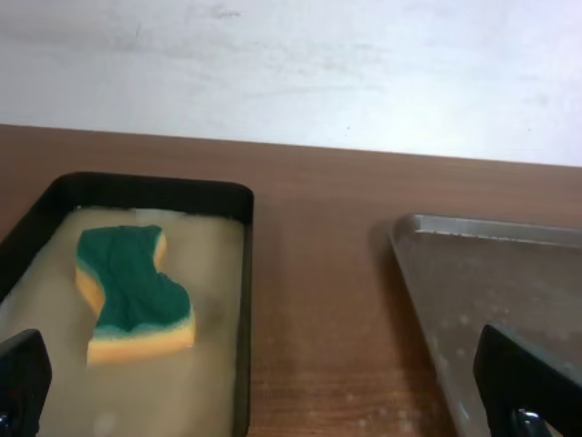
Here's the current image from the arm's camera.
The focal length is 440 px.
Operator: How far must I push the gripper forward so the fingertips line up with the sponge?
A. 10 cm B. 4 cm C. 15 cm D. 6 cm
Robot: C
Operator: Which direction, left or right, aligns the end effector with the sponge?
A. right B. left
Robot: B
